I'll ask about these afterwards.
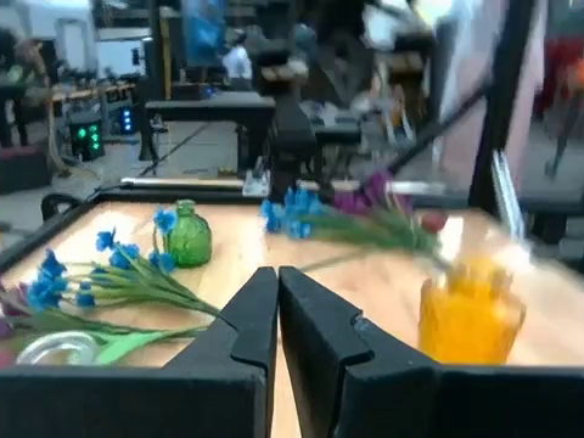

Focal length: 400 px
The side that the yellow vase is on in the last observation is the right.
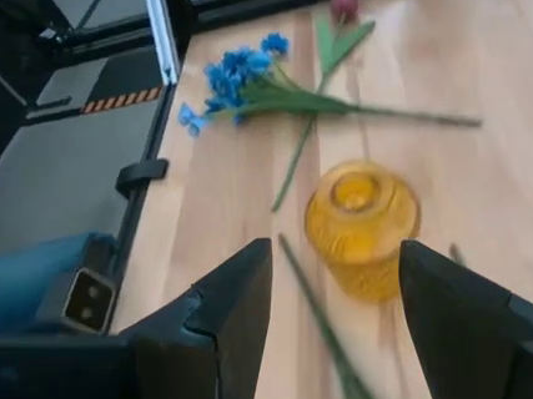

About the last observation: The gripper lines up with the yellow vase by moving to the right.
